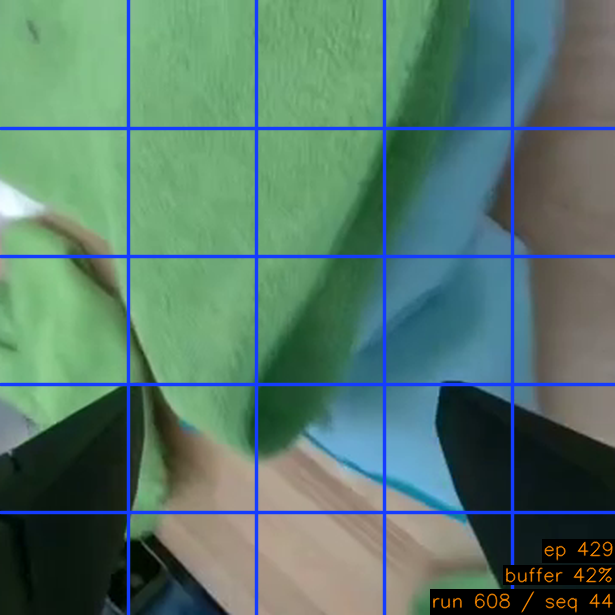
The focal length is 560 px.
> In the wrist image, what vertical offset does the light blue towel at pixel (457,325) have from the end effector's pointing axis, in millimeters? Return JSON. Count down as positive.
{"down_mm": -4}
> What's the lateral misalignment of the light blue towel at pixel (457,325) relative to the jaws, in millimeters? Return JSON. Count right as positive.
{"right_mm": 45}
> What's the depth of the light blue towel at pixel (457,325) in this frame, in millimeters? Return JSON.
{"estimate_mm": 138}
